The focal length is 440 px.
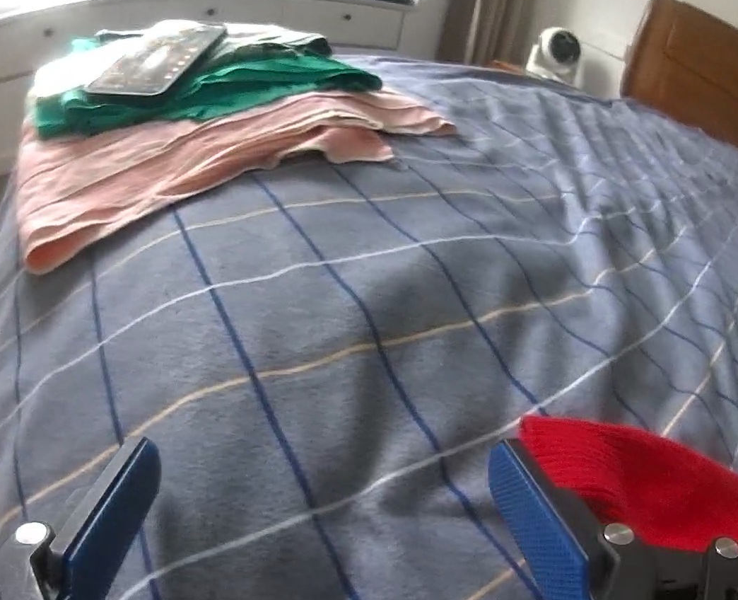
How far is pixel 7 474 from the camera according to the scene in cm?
11.2

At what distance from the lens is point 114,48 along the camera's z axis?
0.315m

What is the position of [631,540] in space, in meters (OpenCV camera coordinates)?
(0.052, 0.045, 0.064)

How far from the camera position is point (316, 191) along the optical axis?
23.9 cm

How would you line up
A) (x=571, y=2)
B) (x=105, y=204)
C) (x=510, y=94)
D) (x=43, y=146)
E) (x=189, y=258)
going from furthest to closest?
(x=571, y=2), (x=510, y=94), (x=43, y=146), (x=105, y=204), (x=189, y=258)

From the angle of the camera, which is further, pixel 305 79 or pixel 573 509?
pixel 305 79

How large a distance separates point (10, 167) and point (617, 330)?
178.0cm

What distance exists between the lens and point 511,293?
0.210 meters

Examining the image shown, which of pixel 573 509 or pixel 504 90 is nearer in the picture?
pixel 573 509

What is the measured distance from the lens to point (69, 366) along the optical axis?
0.467ft

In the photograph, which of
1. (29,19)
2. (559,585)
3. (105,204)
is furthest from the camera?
(29,19)

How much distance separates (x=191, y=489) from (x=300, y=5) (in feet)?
5.931

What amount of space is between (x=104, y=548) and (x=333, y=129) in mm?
264

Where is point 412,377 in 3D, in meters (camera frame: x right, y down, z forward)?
(0.016, 0.028, 0.160)

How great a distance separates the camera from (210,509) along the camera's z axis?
0.106m

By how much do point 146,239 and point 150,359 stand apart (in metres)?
0.078

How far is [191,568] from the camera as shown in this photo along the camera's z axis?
9.3cm

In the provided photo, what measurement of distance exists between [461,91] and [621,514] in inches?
19.69

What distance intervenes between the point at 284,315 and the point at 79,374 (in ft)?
0.278

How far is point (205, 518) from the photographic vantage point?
103 mm

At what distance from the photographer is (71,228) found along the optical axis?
0.624ft

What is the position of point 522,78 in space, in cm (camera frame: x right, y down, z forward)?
(32.6, -45.6, 78.6)

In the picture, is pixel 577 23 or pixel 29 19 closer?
pixel 29 19
